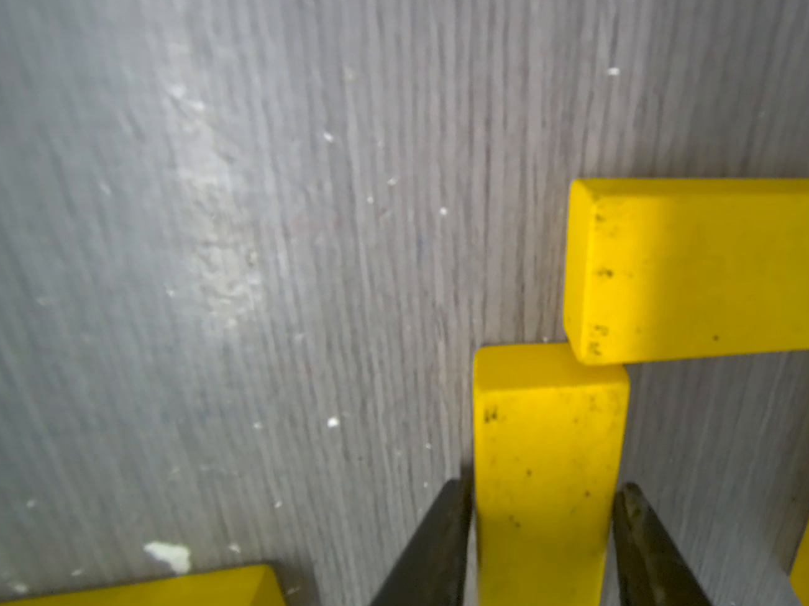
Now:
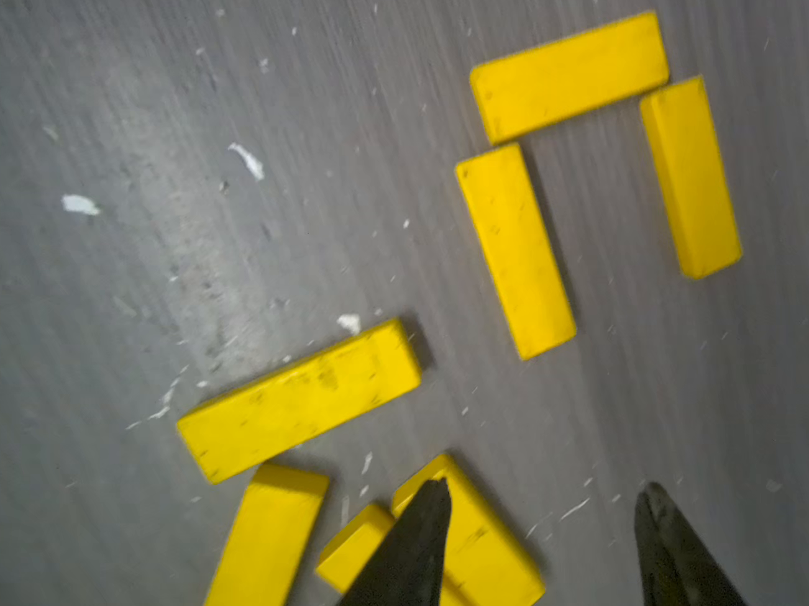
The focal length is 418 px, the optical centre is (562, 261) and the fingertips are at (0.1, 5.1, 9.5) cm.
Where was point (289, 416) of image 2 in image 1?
out of view
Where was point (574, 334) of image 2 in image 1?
out of view
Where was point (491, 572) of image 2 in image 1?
out of view
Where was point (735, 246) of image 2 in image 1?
out of view
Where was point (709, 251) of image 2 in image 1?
out of view
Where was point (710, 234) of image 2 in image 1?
out of view
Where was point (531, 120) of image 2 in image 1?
[676, 349]
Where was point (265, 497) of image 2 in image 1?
out of view
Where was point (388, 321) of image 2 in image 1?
[252, 566]
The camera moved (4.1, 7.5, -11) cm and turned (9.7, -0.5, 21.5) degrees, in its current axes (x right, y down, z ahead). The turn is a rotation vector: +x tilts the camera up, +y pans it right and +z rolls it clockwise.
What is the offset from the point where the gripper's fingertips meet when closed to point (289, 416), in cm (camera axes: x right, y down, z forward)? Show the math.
In image 1: out of view, so can't triangulate
Estimated depth ~ 17.4 cm
Right of the camera ~ -11.4 cm
Down from the camera ~ 6.0 cm
From the fingertips = (right, down, depth) - fingertips = (-11.4, 6.0, 17.4) - (0.1, 5.1, 9.5) = (-11.5, 0.9, 7.9) cm
Between the fingers? no
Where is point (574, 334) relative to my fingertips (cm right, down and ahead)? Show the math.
In image 1: out of view, so can't triangulate
Estimated depth ~ 19.8 cm
Right of the camera ~ 0.6 cm
Down from the camera ~ 3.2 cm
From the fingertips = (right, down, depth) - fingertips = (0.6, 3.2, 19.8) - (0.1, 5.1, 9.5) = (0.5, -1.9, 10.3) cm
Between the fingers? no
